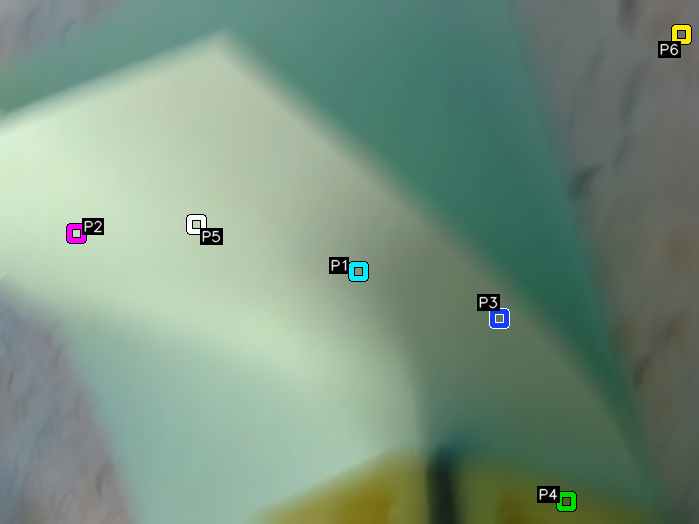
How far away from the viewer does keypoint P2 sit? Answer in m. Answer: 0.118
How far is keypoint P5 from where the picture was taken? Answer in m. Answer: 0.102
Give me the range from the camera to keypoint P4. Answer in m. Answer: 0.080
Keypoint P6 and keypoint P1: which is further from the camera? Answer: keypoint P1
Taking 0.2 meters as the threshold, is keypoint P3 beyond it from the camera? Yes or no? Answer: no
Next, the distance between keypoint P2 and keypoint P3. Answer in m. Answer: 0.062
